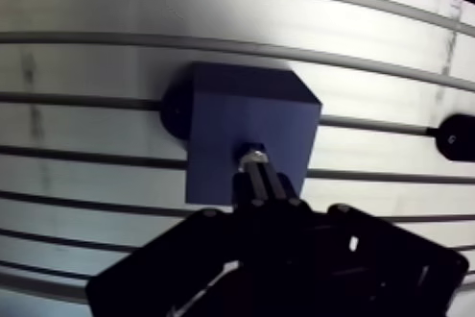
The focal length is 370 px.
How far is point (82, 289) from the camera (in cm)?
37.5
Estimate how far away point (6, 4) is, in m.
0.24
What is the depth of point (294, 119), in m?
0.21
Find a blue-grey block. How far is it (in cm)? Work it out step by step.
Position in the image: (255, 106)
Edges: (190, 133), (313, 137)
Apparent size = √((313 - 190)² + (137 - 133)²) = 123 px
Real size ≈ 7.4 cm
Depth = focal length × real size / apparent size = 370 × 7.4 / 123 = 22.3 cm
